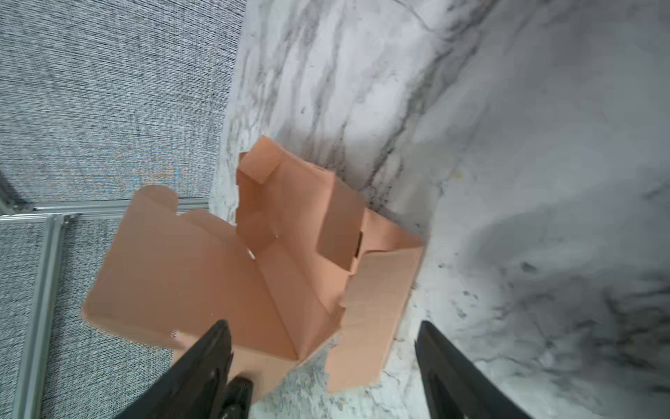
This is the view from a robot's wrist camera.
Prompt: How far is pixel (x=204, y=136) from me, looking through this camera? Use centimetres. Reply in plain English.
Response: Pixel (x=204, y=136) is at a depth of 63 cm.

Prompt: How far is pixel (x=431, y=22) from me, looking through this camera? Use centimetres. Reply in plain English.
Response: Pixel (x=431, y=22) is at a depth of 13 cm.

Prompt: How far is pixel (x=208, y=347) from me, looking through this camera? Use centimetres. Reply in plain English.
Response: Pixel (x=208, y=347) is at a depth of 8 cm.

